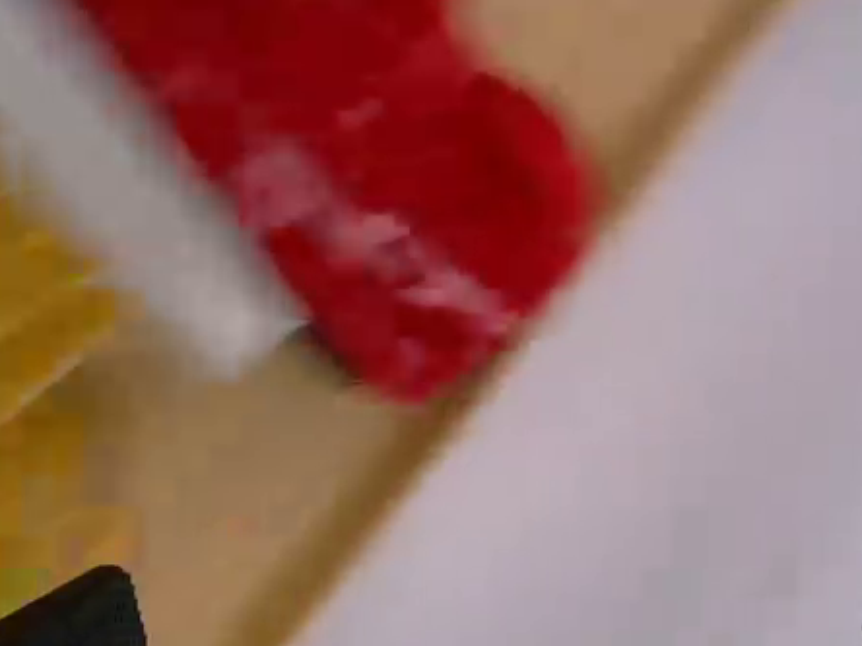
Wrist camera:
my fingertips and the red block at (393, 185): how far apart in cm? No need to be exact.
7 centimeters
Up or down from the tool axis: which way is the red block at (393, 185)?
up
